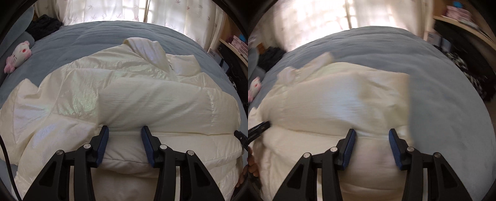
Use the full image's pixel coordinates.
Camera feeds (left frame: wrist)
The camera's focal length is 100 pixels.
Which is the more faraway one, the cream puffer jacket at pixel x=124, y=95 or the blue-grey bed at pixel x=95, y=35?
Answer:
blue-grey bed
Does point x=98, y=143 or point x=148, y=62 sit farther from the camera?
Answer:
point x=148, y=62
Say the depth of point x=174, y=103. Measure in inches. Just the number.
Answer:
4.3
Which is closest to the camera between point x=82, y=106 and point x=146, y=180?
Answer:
point x=146, y=180
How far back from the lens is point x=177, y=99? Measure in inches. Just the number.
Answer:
4.4
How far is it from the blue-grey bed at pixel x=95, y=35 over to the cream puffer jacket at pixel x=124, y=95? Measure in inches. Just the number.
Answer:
16.3
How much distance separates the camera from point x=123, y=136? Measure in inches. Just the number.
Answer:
4.3
